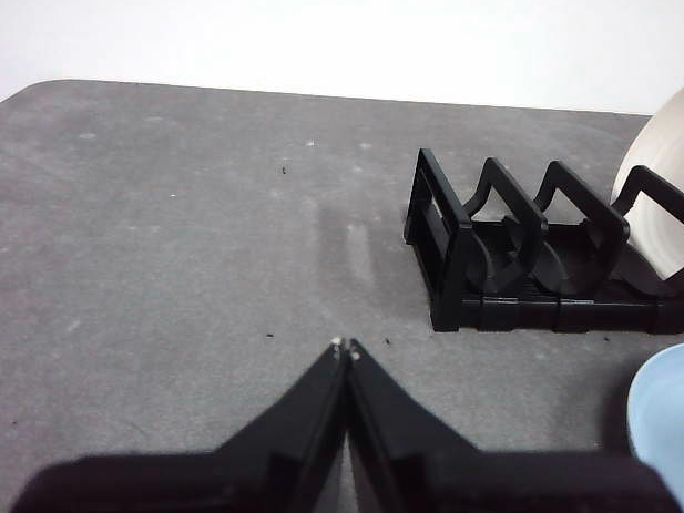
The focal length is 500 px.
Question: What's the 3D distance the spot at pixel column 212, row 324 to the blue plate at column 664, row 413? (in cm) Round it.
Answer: Best guess: 26 cm.

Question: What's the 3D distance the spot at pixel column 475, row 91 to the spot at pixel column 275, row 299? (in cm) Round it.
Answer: Best guess: 57 cm.

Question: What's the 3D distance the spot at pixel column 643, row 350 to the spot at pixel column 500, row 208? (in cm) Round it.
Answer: Best guess: 19 cm.

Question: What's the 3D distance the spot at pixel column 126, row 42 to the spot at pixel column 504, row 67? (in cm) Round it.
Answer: Best guess: 54 cm.

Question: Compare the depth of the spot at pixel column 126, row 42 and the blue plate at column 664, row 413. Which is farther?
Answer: The spot at pixel column 126, row 42 is more distant.

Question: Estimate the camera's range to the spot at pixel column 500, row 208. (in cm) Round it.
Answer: The spot at pixel column 500, row 208 sits about 48 cm away.

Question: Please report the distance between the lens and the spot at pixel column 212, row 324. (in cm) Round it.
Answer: About 31 cm from the camera.

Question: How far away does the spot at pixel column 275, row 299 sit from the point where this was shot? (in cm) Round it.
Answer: 33 cm.

